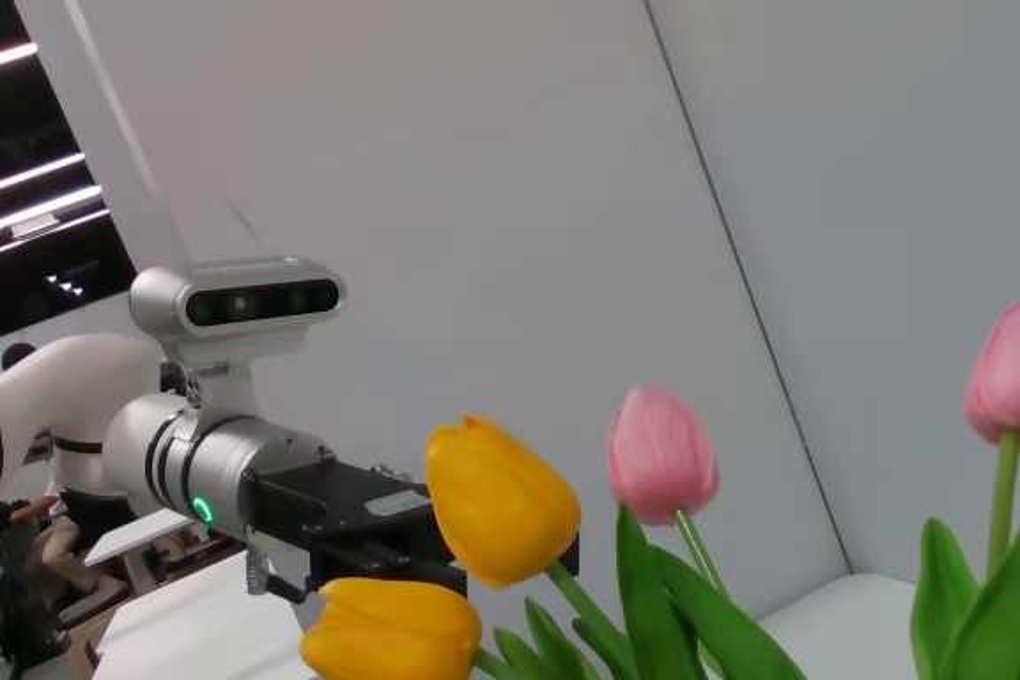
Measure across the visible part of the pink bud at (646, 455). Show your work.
Real size ≈ 3.2 cm
Endpoints: (608, 455), (712, 455)
Size in pixels = 712 - 608 = 104 px
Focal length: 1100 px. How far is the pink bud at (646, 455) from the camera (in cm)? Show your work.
Distance = focal length * real size / size in pixels = 1100 * 3.2 / 104 = 33.8 cm
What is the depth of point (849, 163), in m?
0.71
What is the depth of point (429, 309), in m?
0.77
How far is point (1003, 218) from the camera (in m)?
0.64
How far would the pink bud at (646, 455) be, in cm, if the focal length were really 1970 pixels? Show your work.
Distance = focal length * real size / size in pixels = 1970 * 3.2 / 104 = 60.6 cm
